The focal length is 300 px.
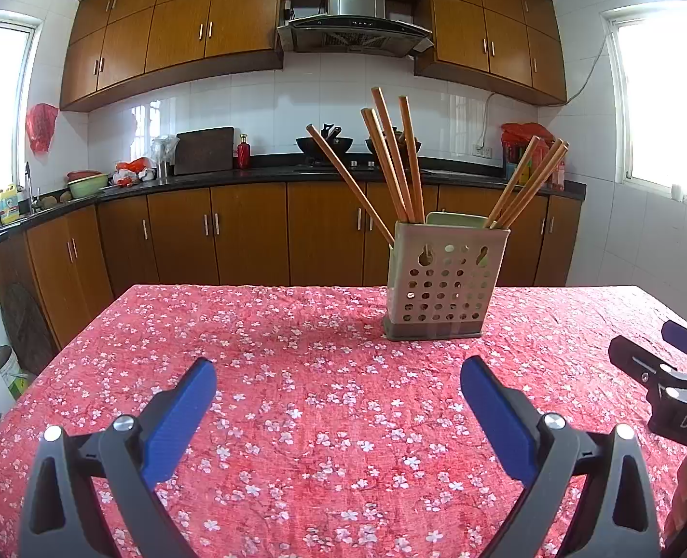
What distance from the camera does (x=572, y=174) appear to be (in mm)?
1561

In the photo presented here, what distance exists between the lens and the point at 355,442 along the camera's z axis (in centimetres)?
21.2

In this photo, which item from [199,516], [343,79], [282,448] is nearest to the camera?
[199,516]

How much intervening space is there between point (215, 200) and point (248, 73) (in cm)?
100.6

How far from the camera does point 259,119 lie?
5.512 ft

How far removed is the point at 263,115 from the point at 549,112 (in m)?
2.162

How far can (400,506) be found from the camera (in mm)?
156

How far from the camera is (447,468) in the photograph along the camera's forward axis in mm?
183

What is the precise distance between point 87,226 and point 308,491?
1760 mm

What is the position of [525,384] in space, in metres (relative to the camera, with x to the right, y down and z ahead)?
(0.197, 0.114, 0.263)

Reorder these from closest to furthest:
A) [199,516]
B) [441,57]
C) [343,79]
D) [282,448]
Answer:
[199,516] < [282,448] < [441,57] < [343,79]

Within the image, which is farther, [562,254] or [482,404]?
[562,254]

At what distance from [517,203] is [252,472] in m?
0.352

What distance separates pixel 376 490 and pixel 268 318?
265mm

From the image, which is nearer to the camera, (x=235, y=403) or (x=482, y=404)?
(x=482, y=404)

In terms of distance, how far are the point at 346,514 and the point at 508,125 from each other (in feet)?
7.930

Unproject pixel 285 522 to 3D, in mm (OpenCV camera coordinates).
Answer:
(-37, 159, 142)

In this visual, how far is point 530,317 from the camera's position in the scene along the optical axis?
39.6cm

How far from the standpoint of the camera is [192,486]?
155 mm

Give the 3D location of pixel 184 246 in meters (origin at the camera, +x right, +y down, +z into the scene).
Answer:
(-0.827, -0.169, 1.383)

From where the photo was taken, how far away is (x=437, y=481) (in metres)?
0.173

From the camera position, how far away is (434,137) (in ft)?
6.003

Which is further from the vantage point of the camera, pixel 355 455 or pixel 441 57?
pixel 441 57
